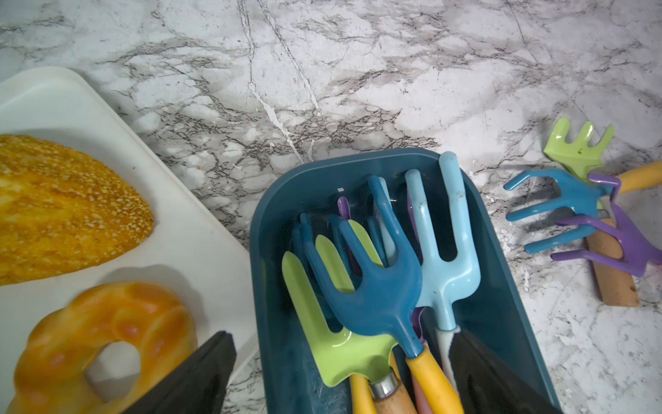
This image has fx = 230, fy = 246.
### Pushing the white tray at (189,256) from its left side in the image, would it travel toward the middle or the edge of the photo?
The middle.

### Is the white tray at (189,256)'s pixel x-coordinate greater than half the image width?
No.

